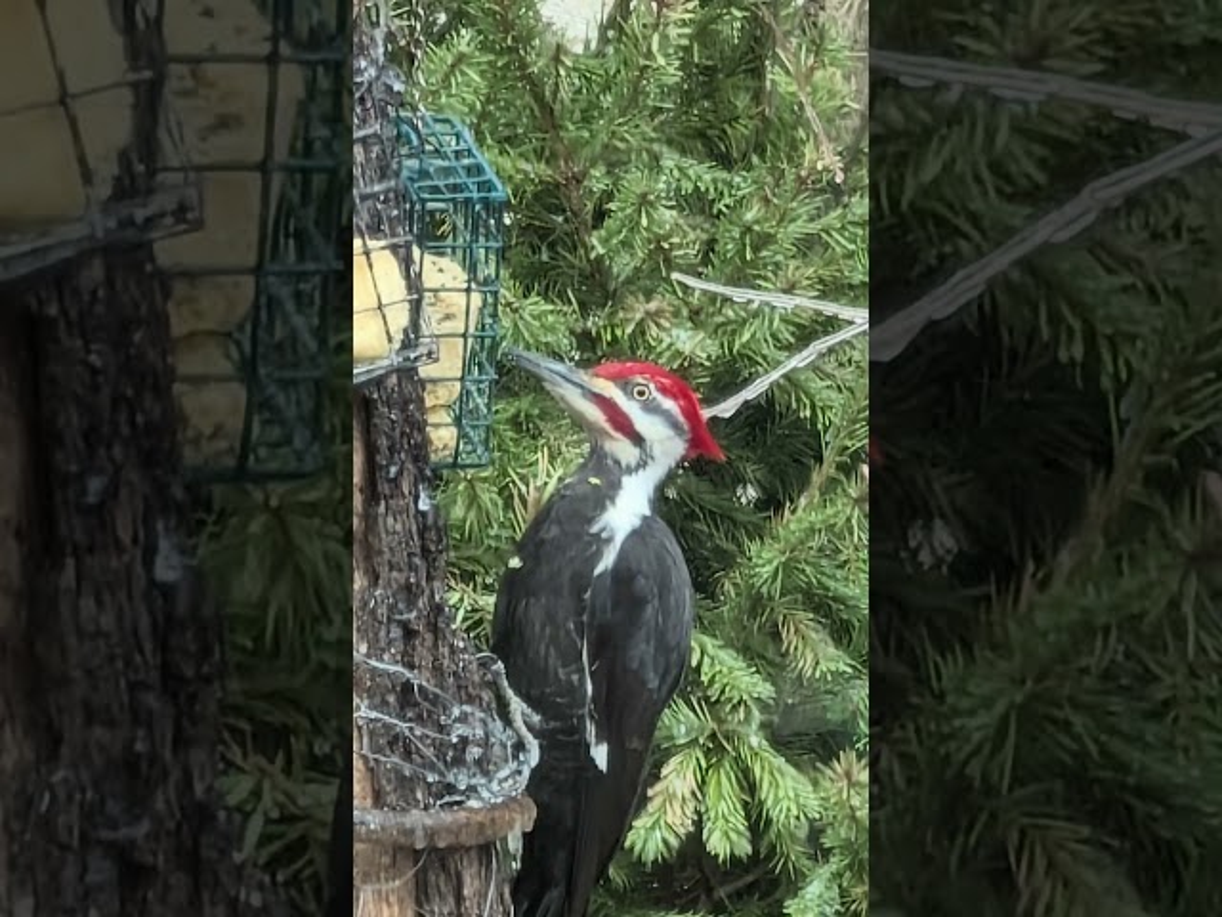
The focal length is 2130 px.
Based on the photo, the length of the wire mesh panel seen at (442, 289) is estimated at 14.0 cm.
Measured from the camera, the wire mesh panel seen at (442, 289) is 85.7 cm away.
